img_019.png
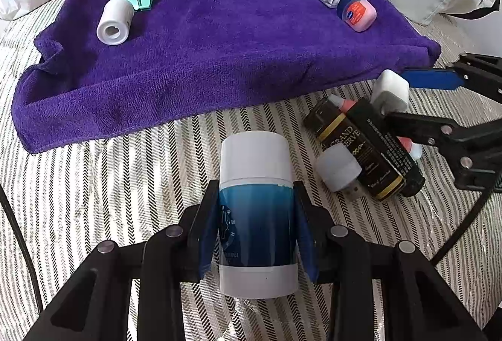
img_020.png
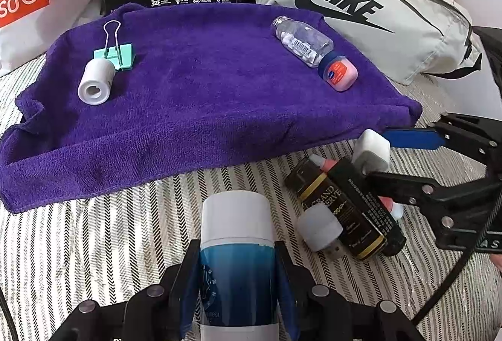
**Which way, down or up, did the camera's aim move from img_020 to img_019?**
down

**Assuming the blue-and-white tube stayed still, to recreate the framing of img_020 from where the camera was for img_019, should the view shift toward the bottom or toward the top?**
toward the top

